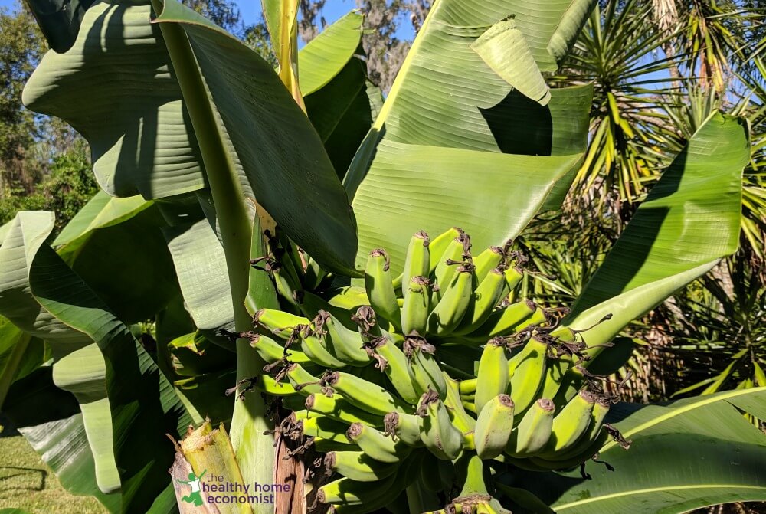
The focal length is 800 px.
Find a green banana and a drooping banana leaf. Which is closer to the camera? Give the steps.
Green banana: at (364, 394), depth ≈ 97.4 cm
Drooping banana leaf: at (670, 232), depth ≈ 130.9 cm
Depths: 97.4 < 130.9
Answer: green banana
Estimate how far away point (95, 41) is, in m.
1.114
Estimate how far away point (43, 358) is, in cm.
158.5
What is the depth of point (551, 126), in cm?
130.2
